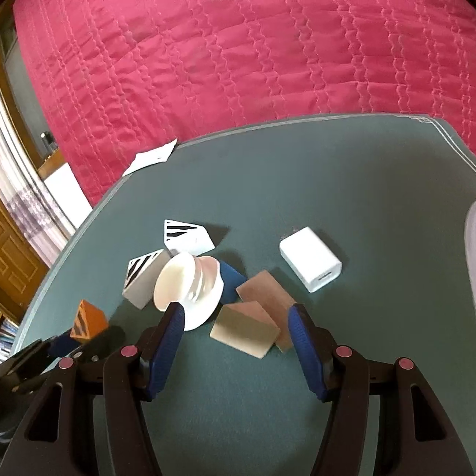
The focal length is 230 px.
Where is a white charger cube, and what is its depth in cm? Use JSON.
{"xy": [316, 266], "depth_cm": 15.0}
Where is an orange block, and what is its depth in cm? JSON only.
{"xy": [90, 321], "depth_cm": 16.0}
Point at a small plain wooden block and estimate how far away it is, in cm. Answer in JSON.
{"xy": [243, 326], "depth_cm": 13.2}
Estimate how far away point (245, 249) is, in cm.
21.3
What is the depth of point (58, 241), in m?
1.669
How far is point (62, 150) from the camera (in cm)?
66.3
